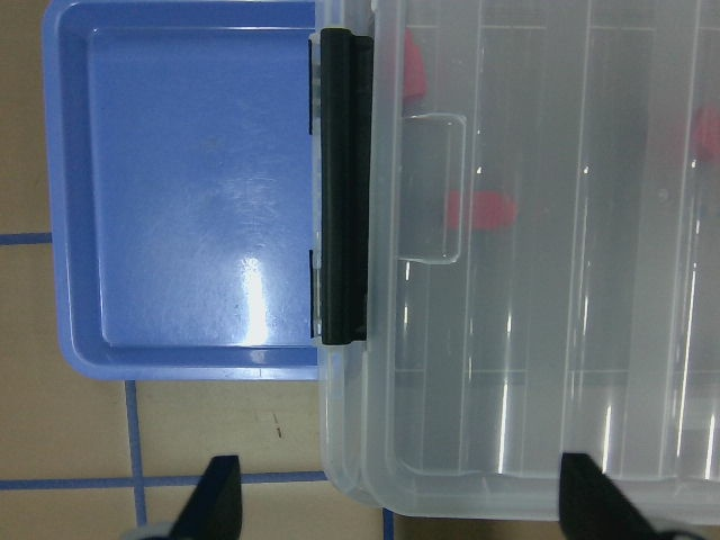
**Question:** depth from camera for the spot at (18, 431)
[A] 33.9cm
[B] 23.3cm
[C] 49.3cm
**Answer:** C

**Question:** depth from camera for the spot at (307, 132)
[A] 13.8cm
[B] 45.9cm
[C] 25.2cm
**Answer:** B

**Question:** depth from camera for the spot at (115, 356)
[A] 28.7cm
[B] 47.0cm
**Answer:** B

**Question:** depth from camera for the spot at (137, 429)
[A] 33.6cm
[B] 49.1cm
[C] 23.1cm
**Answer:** B

